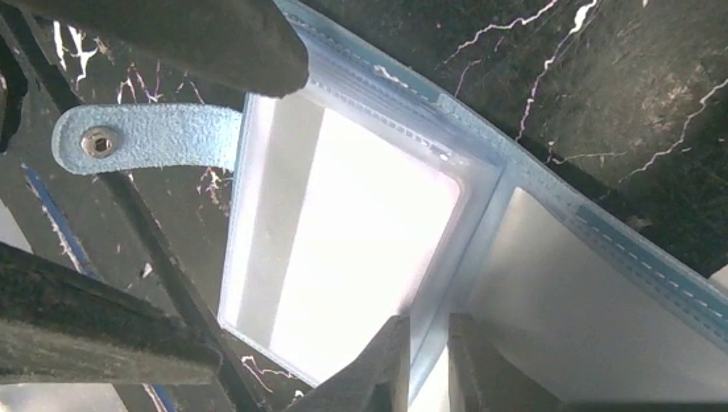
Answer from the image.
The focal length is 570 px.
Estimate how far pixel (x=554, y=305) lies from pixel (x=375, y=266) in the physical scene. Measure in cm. 4.7
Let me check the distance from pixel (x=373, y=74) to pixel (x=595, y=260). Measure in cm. 6.9
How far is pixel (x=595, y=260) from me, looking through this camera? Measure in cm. 11.2
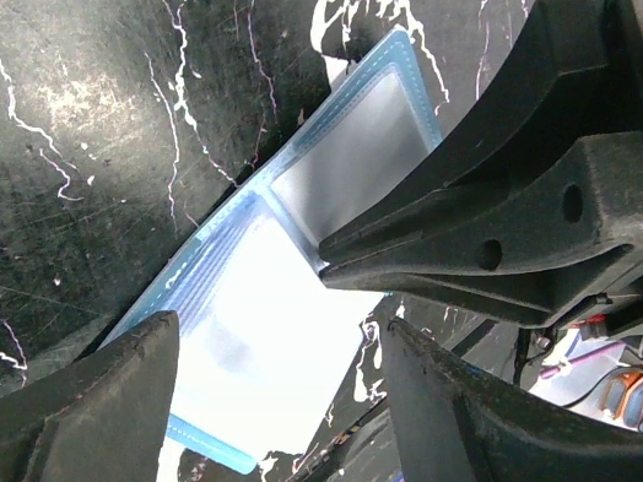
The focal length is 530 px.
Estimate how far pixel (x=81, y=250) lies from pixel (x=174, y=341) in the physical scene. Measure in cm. 3.6
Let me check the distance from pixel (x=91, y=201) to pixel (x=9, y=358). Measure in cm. 4.8
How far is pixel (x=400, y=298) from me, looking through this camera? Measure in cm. 27.5
